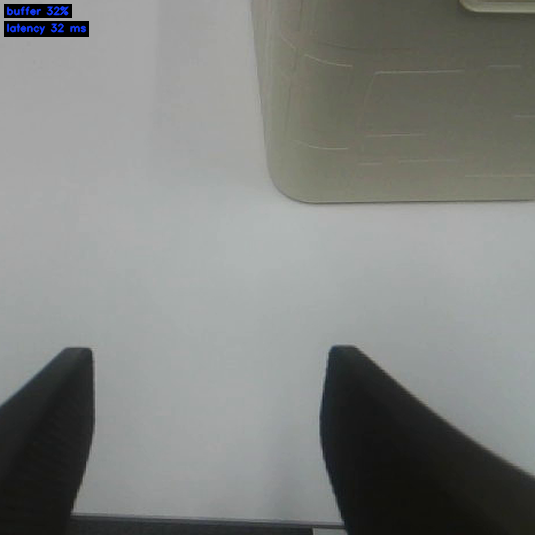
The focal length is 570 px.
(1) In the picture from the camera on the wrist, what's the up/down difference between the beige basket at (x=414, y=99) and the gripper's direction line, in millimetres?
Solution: The beige basket at (x=414, y=99) is 32 mm up.
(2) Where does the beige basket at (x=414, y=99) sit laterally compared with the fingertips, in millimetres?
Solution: 116 mm to the right.
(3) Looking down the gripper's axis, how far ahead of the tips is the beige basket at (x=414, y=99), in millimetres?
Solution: Estimated 216 mm.
